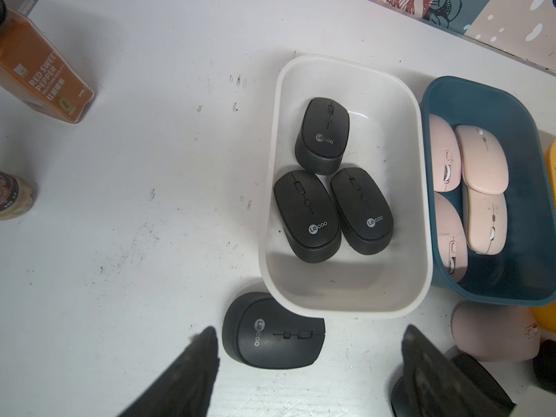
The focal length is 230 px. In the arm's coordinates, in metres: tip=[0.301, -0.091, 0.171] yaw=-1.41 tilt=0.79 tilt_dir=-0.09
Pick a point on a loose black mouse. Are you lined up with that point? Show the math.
Loose black mouse: pixel (272, 334)
Going straight down, the gripper lands at: (274, 303)
Gap right in the picture: about -0.002 m
Gap up in the picture: about -0.024 m
Picture right, in the arm's axes = (cos(yaw), sin(yaw)) = (cos(-1.41), sin(-1.41)) = (0.160, -0.987)
Picture up, in the arm's axes = (-sin(yaw), cos(yaw)) = (0.987, 0.160)
Move = gap right * picture right + gap up * picture up = -0.002 * (0.160, -0.987) + (-0.024) * (0.987, 0.160) = (-0.024, -0.002) m
New position = tip + move = (0.301, -0.091) + (-0.024, -0.002) = (0.277, -0.093) m
Distance to move = sqrt((-0.024)^2 + (-0.002)^2) = 0.024 m
Lined up (within 0.02 m)? 0.024 >= 0.02, so no
